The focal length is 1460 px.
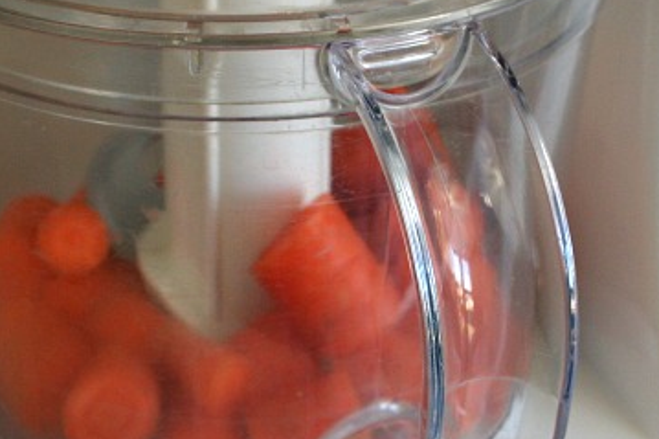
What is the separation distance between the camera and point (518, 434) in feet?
1.52

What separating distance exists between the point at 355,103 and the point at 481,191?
0.06 metres

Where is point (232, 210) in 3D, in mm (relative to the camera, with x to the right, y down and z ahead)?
(-28, -3, 426)

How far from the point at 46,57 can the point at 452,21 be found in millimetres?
114

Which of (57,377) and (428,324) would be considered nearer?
(428,324)

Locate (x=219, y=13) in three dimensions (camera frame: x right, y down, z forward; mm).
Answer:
(-29, -54, 385)

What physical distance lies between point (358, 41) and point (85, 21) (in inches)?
3.0

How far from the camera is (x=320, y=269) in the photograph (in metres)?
0.42

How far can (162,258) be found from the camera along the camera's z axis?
43 cm

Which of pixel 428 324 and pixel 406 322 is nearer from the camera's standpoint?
pixel 428 324

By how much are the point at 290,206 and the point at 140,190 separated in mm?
47

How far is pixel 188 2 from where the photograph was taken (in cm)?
39

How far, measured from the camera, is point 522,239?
1.41ft

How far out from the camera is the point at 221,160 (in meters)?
0.42

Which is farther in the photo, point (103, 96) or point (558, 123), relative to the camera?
point (558, 123)

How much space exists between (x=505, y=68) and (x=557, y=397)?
0.10m

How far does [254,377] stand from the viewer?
1.45ft

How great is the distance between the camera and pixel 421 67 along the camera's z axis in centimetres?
40

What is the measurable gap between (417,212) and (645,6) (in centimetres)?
15

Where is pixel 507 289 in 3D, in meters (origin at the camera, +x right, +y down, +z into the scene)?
(0.05, 0.02, 0.44)

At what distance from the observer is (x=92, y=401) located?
1.48 feet
